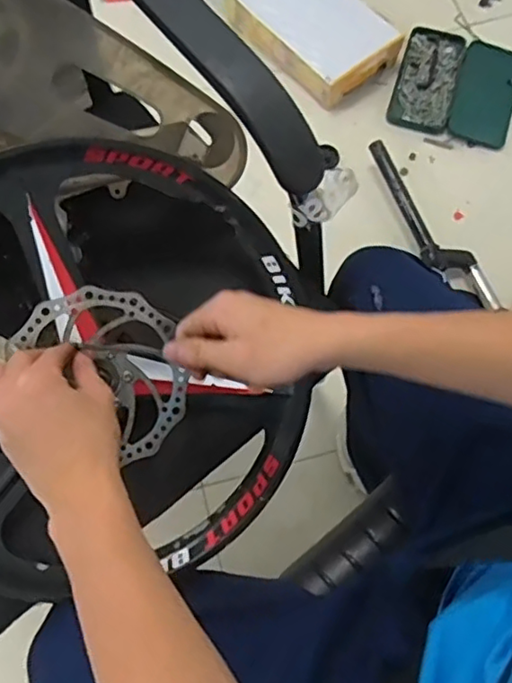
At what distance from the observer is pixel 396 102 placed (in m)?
1.267

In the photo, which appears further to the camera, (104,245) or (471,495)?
(104,245)

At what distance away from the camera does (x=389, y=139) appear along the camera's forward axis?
1236 mm

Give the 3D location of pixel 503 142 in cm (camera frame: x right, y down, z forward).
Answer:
(50.4, -40.7, 124.4)

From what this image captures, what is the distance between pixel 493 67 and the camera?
130.5cm

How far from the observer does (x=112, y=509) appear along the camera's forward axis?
38.0cm

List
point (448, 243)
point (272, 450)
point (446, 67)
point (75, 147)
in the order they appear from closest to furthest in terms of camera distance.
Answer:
point (75, 147) < point (272, 450) < point (448, 243) < point (446, 67)

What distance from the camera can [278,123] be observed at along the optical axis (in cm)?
49.2

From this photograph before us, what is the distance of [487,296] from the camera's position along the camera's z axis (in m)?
1.118

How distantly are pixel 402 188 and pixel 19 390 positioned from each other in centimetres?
93.2

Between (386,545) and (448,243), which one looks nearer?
(386,545)

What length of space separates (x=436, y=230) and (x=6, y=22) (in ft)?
2.859

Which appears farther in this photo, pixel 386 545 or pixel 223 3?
pixel 223 3

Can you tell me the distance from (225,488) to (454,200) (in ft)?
2.320

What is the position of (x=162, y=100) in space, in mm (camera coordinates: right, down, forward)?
(-92, -236, 578)

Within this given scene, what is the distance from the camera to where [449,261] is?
111.7cm

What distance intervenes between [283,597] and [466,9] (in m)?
1.346

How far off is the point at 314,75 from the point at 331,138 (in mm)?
130

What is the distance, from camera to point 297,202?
547mm

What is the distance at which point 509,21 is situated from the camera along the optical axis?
136.7cm

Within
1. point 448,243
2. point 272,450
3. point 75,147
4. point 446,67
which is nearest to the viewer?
point 75,147

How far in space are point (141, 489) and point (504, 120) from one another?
1087mm

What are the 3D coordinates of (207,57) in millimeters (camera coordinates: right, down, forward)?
(-40, -236, 490)
